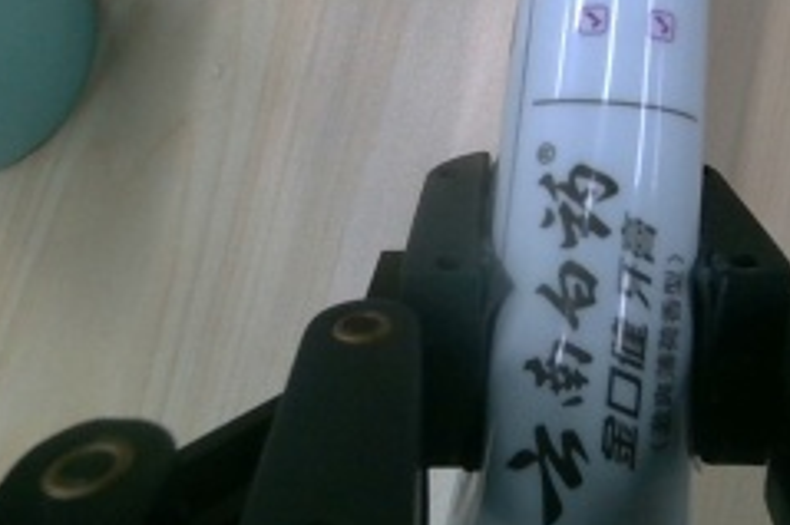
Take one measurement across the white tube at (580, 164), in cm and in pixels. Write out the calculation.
Real size ~ 2.2 cm
Opposite edges: (502, 160), (700, 171)
Size in pixels = sqrt((700 - 502)**2 + (171 - 160)**2) = 198 px
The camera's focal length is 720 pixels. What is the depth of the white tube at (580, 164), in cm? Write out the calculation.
Distance = focal length * real size / size in pixels = 720 * 2.2 / 198 = 8.0 cm
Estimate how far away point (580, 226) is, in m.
0.078
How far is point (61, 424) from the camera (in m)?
0.170
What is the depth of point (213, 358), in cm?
16.9
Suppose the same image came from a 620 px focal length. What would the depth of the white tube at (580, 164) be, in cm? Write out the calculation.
Distance = focal length * real size / size in pixels = 620 * 2.2 / 198 = 6.9 cm
